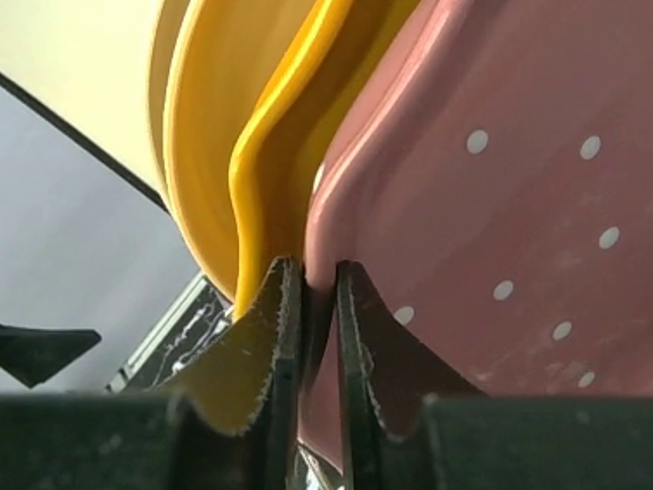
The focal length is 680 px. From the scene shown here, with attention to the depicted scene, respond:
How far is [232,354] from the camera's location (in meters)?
0.091

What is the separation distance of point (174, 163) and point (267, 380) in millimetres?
117

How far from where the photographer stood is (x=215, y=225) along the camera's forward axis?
20.5 centimetres

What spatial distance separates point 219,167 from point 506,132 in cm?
8.8

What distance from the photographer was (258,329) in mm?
100

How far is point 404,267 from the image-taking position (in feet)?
0.491

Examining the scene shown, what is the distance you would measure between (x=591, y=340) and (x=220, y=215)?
0.369 ft

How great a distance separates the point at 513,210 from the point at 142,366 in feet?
2.742

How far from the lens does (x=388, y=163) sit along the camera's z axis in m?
0.132

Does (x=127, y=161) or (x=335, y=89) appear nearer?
(x=335, y=89)

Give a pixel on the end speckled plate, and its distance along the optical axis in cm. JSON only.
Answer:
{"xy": [600, 142], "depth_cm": 15.8}

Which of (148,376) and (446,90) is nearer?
(446,90)

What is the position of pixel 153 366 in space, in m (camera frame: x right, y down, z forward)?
(-0.227, 0.157, 0.906)

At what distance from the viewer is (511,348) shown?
0.589 ft

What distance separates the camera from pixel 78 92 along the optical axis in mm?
257

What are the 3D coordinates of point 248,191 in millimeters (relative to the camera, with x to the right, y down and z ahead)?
(-17, -12, 145)

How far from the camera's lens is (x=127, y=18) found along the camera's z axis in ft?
0.825
